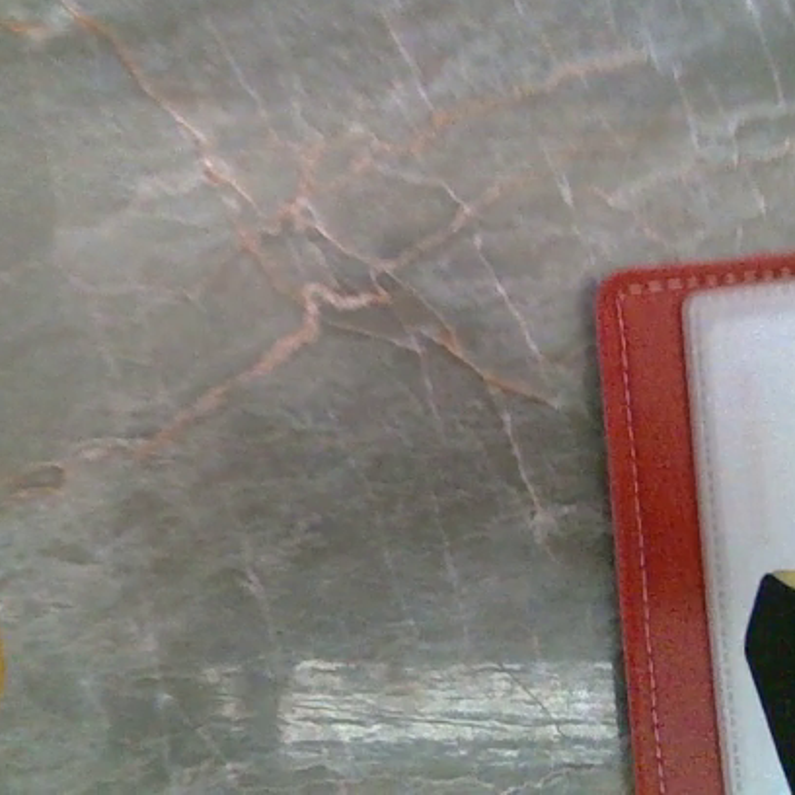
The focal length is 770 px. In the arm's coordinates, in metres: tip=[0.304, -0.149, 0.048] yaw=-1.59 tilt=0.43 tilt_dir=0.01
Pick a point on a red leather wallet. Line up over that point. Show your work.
Red leather wallet: at (675, 745)
Going straight down, the gripper lands at: (376, 526)
Error right in the picture: about 0.051 m
Error up in the picture: about -0.038 m
Picture right, in the arm's axes = (cos(yaw), sin(yaw)) = (cos(-1.59), sin(-1.59)) = (-0.019, -1.000)
Picture up, in the arm's axes = (-sin(yaw), cos(yaw)) = (1.000, -0.019)
Move = error right * picture right + error up * picture up = 0.051 * (-0.019, -1.000) + (-0.038) * (1.000, -0.019) = (-0.039, -0.050) m
Target = tip + move = (0.304, -0.149) + (-0.039, -0.050) = (0.265, -0.199) m
Distance to move = sqrt((-0.039)^2 + (-0.050)^2) = 0.063 m
Lined up before moving (within 0.02 m)? 0.063 >= 0.02, so no
